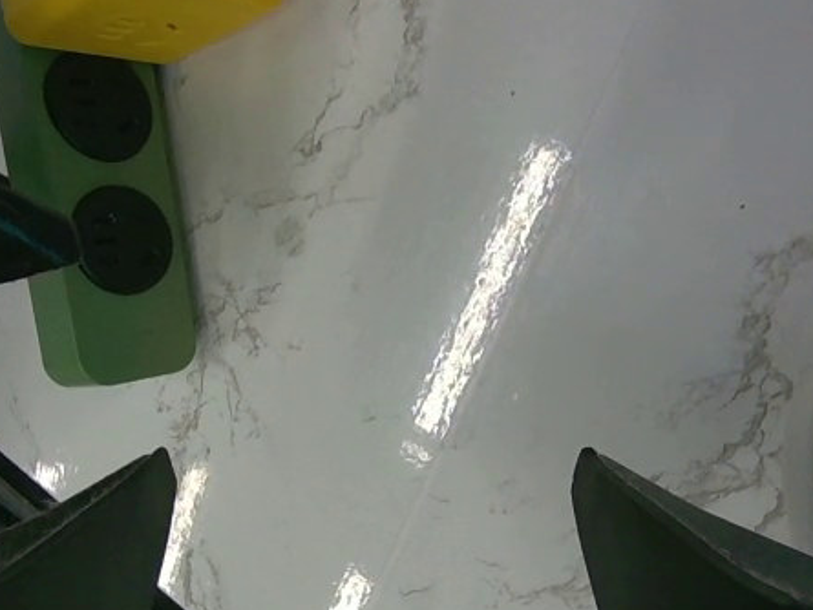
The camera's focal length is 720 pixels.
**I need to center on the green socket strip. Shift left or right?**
left

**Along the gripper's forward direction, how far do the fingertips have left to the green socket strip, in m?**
0.133

